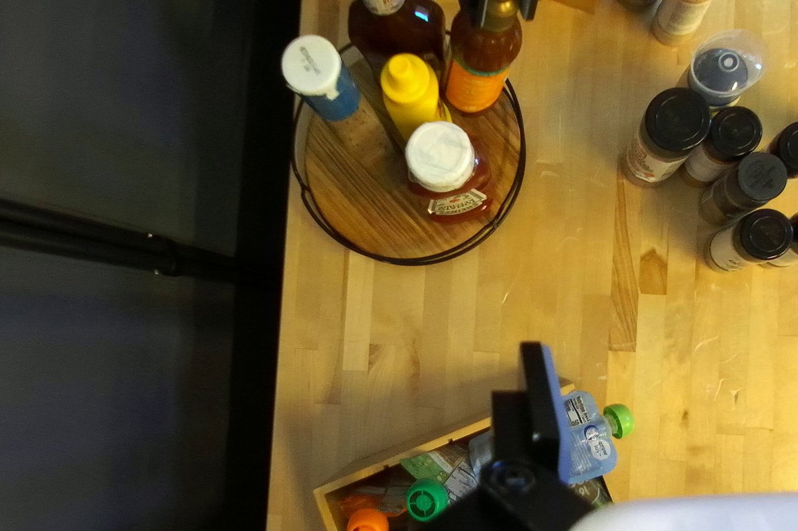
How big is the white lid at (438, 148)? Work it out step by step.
True size ≈ 5.5 cm
Edges: (434, 121), (446, 191)
Size in the image = sqrt((446 - 434)^2 + (191 - 121)^2) = 71 px
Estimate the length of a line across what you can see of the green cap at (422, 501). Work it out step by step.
True size ≈ 3.3 cm
Edges: (410, 514), (441, 484)
Size in the image = sqrt((441 - 410)^2 + (514 - 484)^2) = 43 px
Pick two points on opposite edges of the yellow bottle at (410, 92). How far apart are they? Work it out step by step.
True size ≈ 4.8 cm
Edges: (384, 104), (437, 81)
Size in the image = sqrt((437 - 384)^2 + (104 - 81)^2) = 58 px
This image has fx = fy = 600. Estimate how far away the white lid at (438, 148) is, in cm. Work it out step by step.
Distance from the camera = focal length * true size / size in the image = 600 * 5.5 / 71 = 46.5 cm
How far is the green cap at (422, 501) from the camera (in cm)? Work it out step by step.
Distance from the camera = focal length * true size / size in the image = 600 * 3.3 / 43 = 46.0 cm
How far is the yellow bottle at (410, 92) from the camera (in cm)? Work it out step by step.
Distance from the camera = focal length * true size / size in the image = 600 * 4.8 / 58 = 49.7 cm
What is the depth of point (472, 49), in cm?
46.2
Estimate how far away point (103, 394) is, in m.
0.62
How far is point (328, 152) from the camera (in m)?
0.64
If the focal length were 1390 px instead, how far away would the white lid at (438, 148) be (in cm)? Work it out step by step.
Distance from the camera = focal length * true size / size in the image = 1390 * 5.5 / 71 = 107.7 cm
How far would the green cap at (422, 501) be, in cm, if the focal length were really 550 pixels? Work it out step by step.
Distance from the camera = focal length * true size / size in the image = 550 * 3.3 / 43 = 42.2 cm
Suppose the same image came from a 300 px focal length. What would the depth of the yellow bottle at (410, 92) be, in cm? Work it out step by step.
Distance from the camera = focal length * true size / size in the image = 300 * 4.8 / 58 = 24.8 cm
